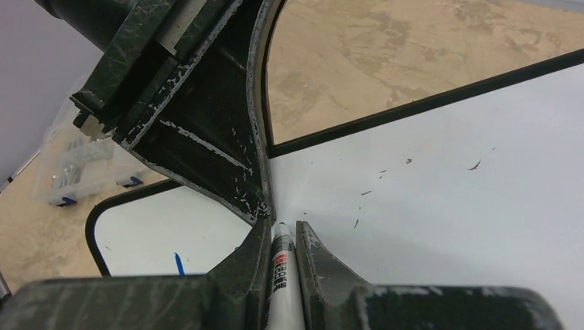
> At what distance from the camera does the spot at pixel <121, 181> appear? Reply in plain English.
It's about 0.461 m away.
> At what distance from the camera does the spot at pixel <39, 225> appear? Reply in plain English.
It's about 0.502 m away.
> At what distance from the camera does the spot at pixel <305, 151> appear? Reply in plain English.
It's about 0.167 m away.
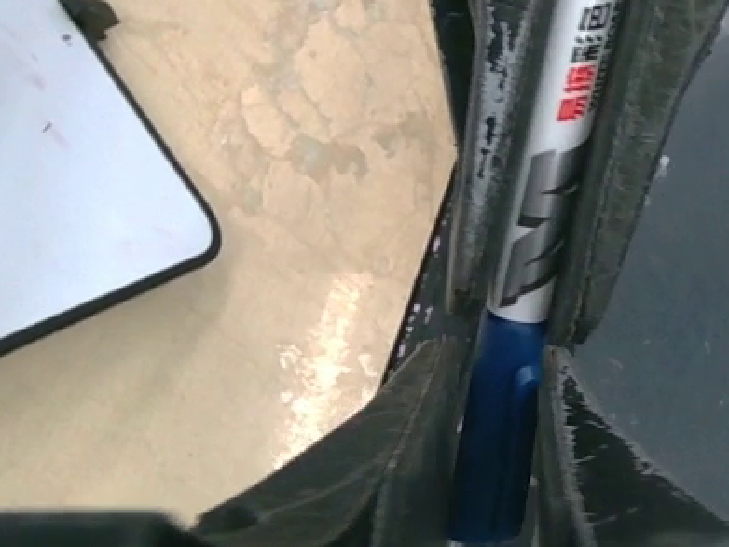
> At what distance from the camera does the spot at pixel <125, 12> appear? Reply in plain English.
It's about 0.456 m away.
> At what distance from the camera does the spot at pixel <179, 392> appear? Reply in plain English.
It's about 0.415 m away.
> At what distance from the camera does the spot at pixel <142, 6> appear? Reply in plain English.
It's about 0.461 m away.
